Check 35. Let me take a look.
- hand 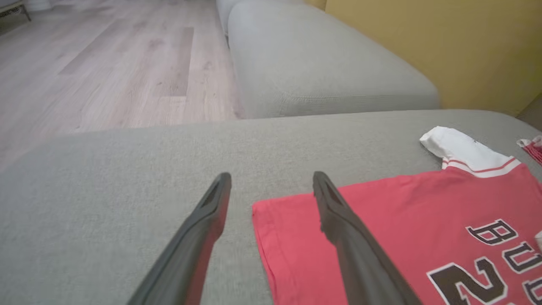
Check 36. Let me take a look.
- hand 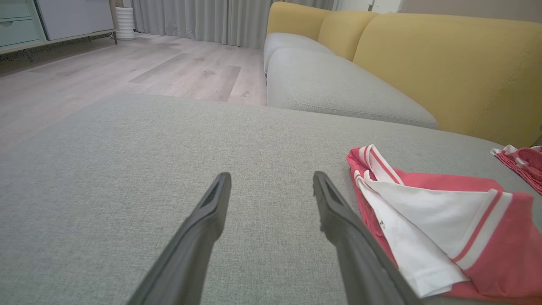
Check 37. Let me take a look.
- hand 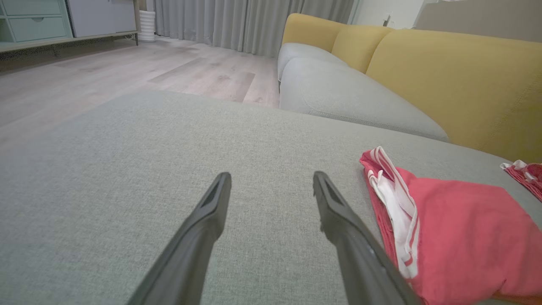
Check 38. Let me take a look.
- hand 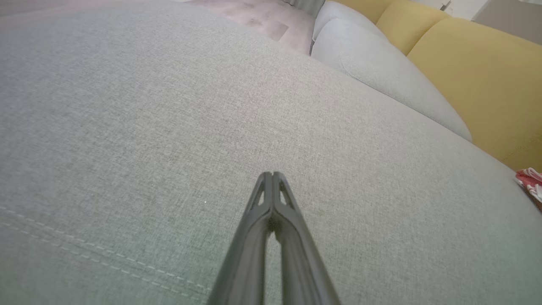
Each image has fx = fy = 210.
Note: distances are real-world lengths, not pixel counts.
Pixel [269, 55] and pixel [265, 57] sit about 1.5 centimeters from each other.
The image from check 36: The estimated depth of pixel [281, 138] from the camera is 32.8 centimeters.
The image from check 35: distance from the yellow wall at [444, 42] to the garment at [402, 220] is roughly 72.5 centimeters
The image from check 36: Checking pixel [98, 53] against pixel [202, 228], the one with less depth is pixel [202, 228].
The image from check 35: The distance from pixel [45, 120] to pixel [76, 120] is 13.7 centimeters.
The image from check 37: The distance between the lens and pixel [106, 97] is 117.1 centimeters.
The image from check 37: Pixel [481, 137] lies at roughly 64.6 centimeters from the camera.
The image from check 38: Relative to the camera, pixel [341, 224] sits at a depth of 17.1 centimeters.
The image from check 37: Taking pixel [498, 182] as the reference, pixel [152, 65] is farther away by 148.1 centimeters.
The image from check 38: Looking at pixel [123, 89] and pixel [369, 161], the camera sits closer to pixel [123, 89].
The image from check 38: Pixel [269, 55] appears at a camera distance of 32.1 centimeters.
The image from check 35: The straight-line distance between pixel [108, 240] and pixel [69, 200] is 8.0 centimeters.
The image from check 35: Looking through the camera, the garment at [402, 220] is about 21.9 centimeters away.
